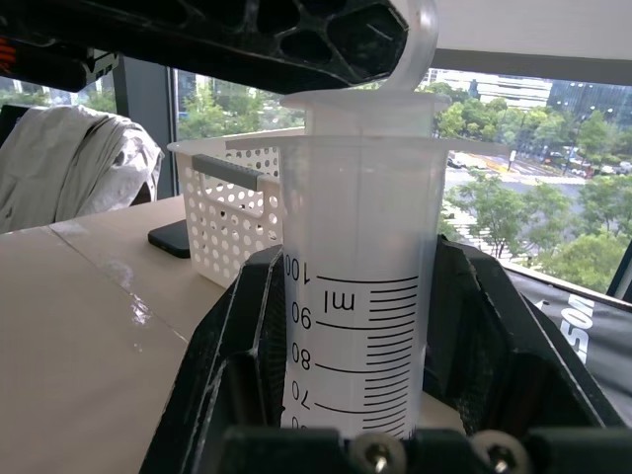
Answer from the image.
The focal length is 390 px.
<question>Is the gap between the camera and the syringe near (x=361, y=246) smaller than 20 cm? (yes/no)</question>
<answer>yes</answer>
<question>Between the spot at pixel (x=304, y=23) and the spot at pixel (x=63, y=200), what's closest to the camera?</question>
<answer>the spot at pixel (x=304, y=23)</answer>
<question>What distance is there between the syringe near (x=361, y=246) and the spot at pixel (x=277, y=26)? A rough figure will do.</question>
<answer>approx. 5 cm</answer>
<question>the depth at the spot at pixel (x=382, y=257)? A rough figure will do.</question>
<answer>approx. 8 cm</answer>
<question>Verify: the spot at pixel (x=166, y=253) has smaller depth from the camera than the spot at pixel (x=277, y=26). (yes/no)</question>
<answer>no</answer>
